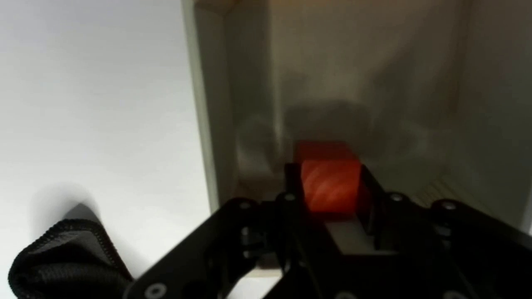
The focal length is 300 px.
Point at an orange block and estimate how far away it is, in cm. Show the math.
Location: (331, 165)
Endpoints: (301, 178), (359, 180)
Size in the image = sqrt((359 - 301)**2 + (180 - 178)**2) = 58 px
True size ~ 2.8 cm
Distance = focal length * true size / size in the image = 300 * 2.8 / 58 = 14.5 cm
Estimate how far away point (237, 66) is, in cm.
16.3
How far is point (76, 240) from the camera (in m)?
0.195
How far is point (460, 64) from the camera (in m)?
0.162
